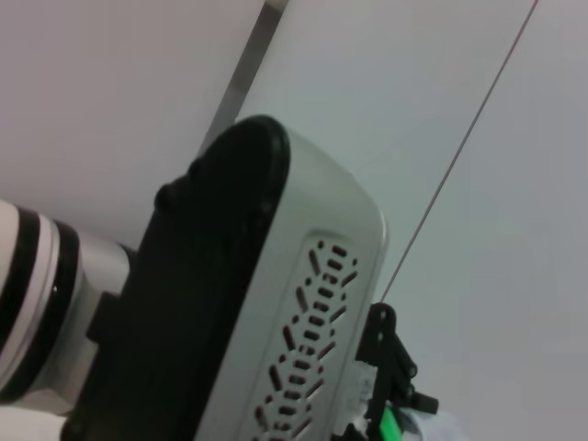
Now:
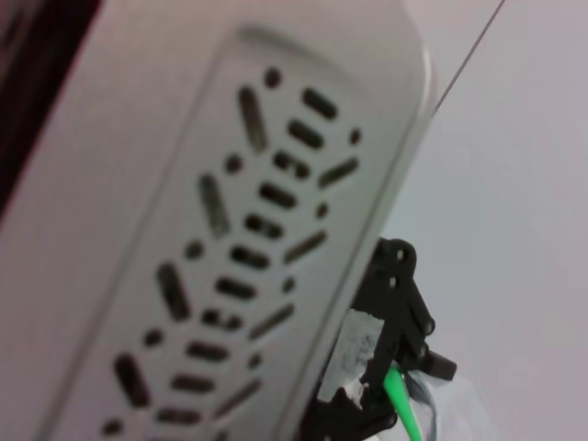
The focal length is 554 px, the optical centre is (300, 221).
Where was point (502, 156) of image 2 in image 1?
[507, 211]
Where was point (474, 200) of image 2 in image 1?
[487, 253]
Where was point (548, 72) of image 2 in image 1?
[541, 134]
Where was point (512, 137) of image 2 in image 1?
[515, 193]
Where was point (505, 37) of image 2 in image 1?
[500, 105]
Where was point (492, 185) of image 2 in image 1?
[502, 238]
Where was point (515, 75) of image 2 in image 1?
[512, 139]
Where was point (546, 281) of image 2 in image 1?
[560, 324]
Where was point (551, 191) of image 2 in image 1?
[556, 241]
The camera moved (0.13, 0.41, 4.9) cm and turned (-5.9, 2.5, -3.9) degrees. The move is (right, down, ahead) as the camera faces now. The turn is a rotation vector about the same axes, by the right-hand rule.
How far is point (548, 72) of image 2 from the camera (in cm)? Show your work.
In image 1: (541, 134)
Lens distortion: small
Without the rotation = (541, 134) rotated by (5.9, -2.5, 3.9) degrees = (525, 93)
Shift in x = 525 - 548 = -23 px
Pixels from centre = 525 - 300 = 225 px
Depth = (focal length · move right - pixels from centre · move ahead) / shift = (554 · 0.13 - 225 · 4.9) / (-23) = (72.02 - 1102.5) / (-23) = -1030.48 / (-23) = 44.8 cm
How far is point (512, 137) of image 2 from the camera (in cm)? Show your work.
In image 1: (515, 193)
Lens distortion: small
Without the rotation = (515, 193) rotated by (5.9, -2.5, 3.9) degrees = (493, 150)
Shift in x = 493 - 512 = -19 px
Pixels from centre = 493 - 300 = 193 px
Depth = (focal length · move right - pixels from centre · move ahead) / shift = (554 · 0.13 - 193 · 4.9) / (-19) = (72.02 - 945.7) / (-19) = -873.68 / (-19) = 46.0 cm
